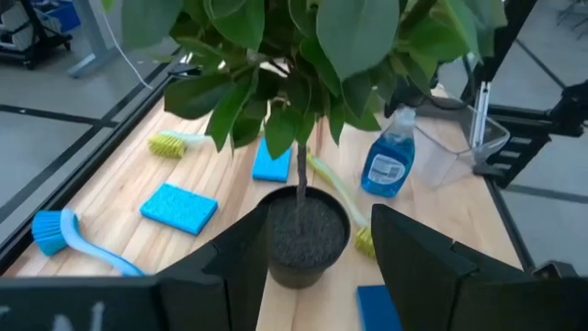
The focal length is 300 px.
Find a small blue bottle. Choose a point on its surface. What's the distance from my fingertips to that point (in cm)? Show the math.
Where the fingertips would meet: pixel (323, 220), depth ≈ 11.0 cm
Small blue bottle: pixel (390, 155), depth ≈ 47.2 cm
Forward = object depth - fingertip depth = 47.2 - 11.0 = 36.2 cm
Right of the fingertips ≈ 14.0 cm
Down from the fingertips ≈ -3.9 cm
Distance = √(forward² + right² + down²) = √(36.2² + 14.0² + (-3.9)²) = 39.0 cm
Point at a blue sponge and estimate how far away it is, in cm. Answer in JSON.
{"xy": [176, 207], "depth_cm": 46.8}
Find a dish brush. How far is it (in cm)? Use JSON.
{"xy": [364, 243], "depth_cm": 43.2}
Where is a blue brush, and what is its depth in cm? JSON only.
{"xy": [56, 225], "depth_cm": 41.5}
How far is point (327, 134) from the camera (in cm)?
64.9
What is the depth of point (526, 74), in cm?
291.7
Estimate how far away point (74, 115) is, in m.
2.016
